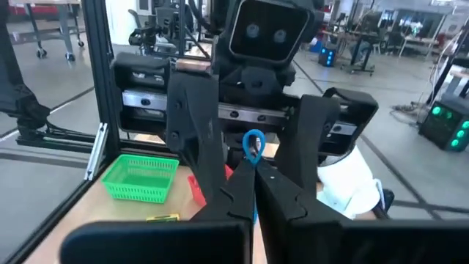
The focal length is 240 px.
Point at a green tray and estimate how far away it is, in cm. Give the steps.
Location: (137, 179)
Endpoints: (104, 174), (171, 181)
Apparent size = sqrt((171 - 104)^2 + (181 - 174)^2) = 67 px
Actual size: about 15.5 cm
Distance = focal length * actual size / apparent size = 240 * 15.5 / 67 = 55.5 cm
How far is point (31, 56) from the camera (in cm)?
440.4
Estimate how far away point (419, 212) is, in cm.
185.0
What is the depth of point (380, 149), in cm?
266.9
